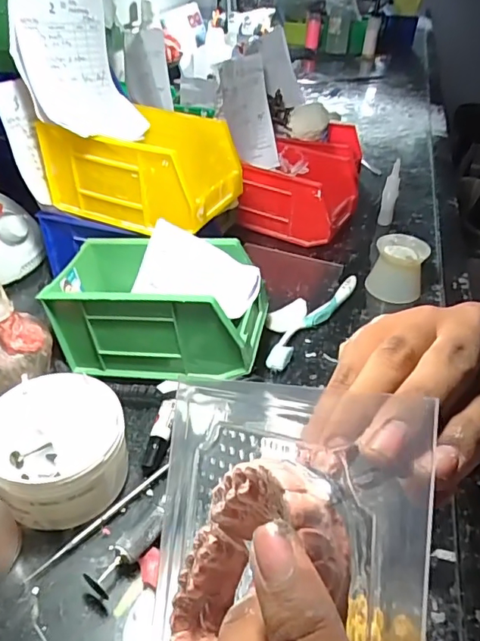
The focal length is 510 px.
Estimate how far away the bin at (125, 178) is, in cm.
50.6
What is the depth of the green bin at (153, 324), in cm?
46.3
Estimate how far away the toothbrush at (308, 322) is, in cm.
53.2
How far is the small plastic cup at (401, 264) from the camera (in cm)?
57.5
